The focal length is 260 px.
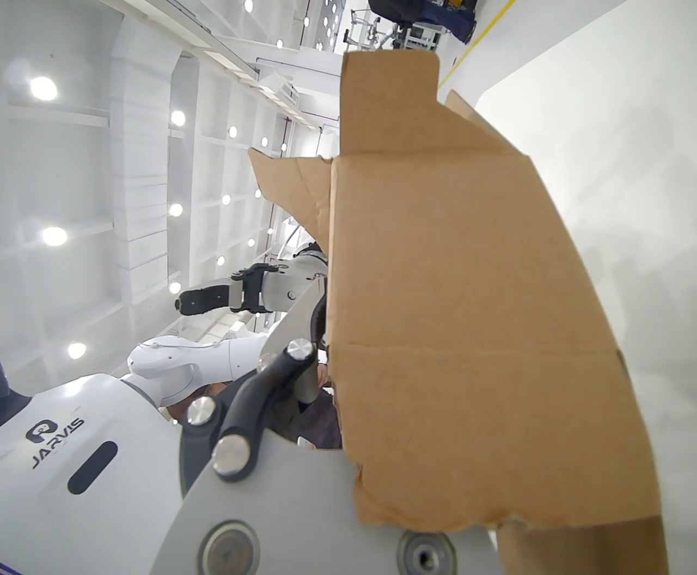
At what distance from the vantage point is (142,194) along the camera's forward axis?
12.242ft

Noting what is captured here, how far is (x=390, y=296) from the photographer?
7.1 cm

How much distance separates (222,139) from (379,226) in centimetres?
551.8

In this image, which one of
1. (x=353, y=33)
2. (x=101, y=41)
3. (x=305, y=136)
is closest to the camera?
(x=101, y=41)

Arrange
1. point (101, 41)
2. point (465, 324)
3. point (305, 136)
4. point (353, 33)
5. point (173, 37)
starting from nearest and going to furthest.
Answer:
point (465, 324) < point (101, 41) < point (173, 37) < point (353, 33) < point (305, 136)

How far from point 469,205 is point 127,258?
4981mm

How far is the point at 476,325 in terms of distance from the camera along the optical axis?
0.065 m

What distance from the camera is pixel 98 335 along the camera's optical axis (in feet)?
11.520

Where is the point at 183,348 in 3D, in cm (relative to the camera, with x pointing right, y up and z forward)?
(-32.6, -15.7, 51.1)

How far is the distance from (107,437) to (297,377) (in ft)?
1.400

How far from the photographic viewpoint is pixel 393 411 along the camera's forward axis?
0.179 feet

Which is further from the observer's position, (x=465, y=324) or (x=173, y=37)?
(x=173, y=37)

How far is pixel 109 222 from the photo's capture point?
3513 millimetres

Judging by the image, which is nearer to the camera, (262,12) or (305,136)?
(262,12)

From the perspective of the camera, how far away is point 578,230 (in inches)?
8.47

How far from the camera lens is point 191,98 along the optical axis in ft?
12.549

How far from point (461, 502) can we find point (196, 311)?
0.648 feet

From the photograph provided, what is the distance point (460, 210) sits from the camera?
0.085 meters

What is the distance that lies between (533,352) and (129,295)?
5.179 meters

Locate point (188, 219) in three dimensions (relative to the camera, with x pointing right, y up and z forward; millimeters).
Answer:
(-2668, 873, 4347)

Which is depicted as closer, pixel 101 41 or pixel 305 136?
pixel 101 41

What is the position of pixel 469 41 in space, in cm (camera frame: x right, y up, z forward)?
(112.2, 205.7, 218.5)

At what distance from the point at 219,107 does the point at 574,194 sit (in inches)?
217.31
